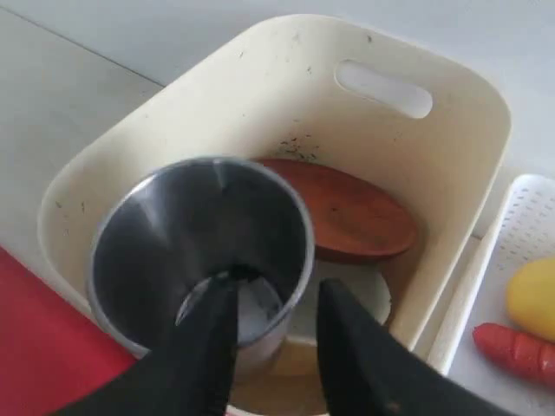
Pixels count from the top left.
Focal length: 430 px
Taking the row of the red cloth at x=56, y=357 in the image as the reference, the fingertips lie above it.
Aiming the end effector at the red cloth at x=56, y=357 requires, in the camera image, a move down.
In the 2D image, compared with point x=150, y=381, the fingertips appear higher.
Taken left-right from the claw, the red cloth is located 142 mm to the left.
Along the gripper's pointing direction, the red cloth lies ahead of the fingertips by 125 mm.
